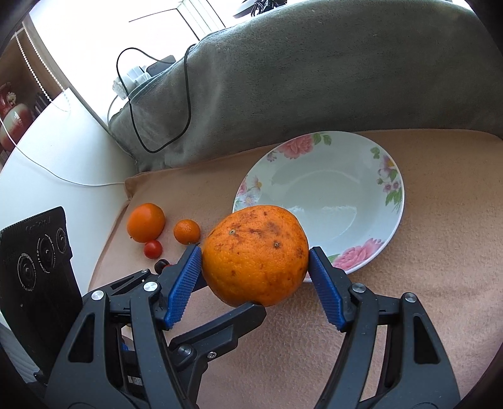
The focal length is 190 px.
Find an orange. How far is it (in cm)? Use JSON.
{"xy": [255, 254], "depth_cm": 10.0}
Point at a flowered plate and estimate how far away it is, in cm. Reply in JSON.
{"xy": [338, 181], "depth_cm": 20.1}
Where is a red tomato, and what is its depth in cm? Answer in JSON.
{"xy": [152, 249], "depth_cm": 27.4}
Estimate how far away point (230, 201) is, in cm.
27.2
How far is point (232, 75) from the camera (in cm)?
19.0
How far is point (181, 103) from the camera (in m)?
0.257
